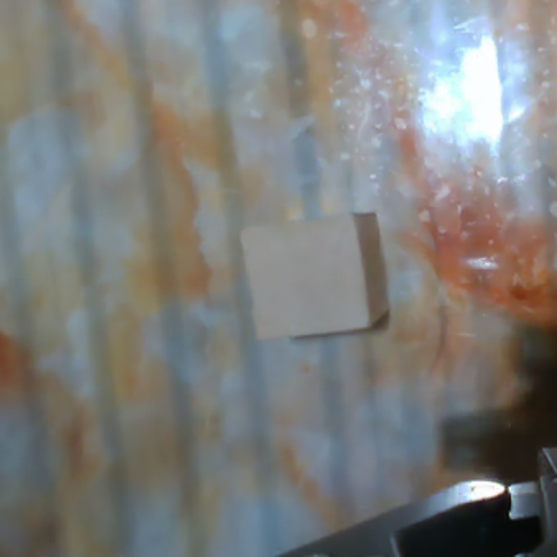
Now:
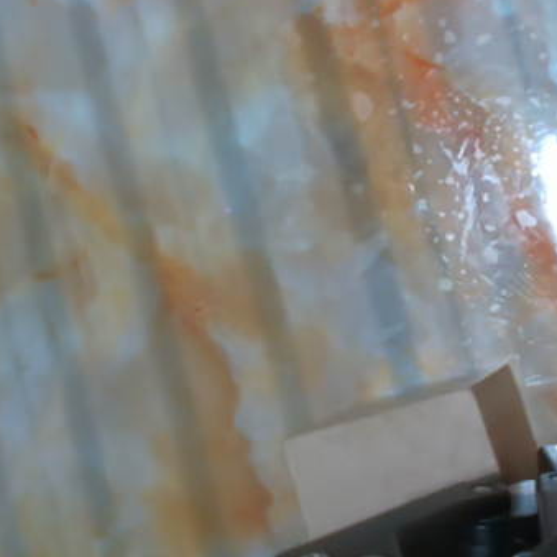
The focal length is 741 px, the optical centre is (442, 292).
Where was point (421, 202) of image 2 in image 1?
[337, 101]
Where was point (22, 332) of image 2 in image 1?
[43, 138]
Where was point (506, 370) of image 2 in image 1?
[373, 215]
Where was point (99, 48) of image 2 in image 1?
out of view
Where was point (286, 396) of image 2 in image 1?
[231, 210]
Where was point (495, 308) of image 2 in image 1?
[373, 176]
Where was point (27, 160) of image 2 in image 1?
[61, 17]
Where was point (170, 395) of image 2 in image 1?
[149, 198]
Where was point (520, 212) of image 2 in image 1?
[397, 119]
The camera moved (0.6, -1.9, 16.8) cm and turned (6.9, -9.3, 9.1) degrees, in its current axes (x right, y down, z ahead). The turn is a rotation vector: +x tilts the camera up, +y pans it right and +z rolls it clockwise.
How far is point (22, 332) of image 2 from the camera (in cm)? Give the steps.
Match in image 1: (43, 138)
Lens distortion: small
With the camera's turn undone = (43, 138) rotated by (-6.9, 9.3, -9.1) degrees = (180, 287)
Shift in x = 180 - 22 = 158 px
Pixels from centre = 180 - 442 = -262 px
Depth = (focal length * move right - pixels from centre * move ahead) / shift = (741 * 0.6 - (-262) * 16.8) / 158 = (444.6 - (-4401.6)) / 158 = 4846.2 / 158 = 30.7 cm
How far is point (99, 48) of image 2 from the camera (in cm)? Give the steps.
Match in image 1: out of view, so can't triangulate
Estimated depth ≈ 29.3 cm
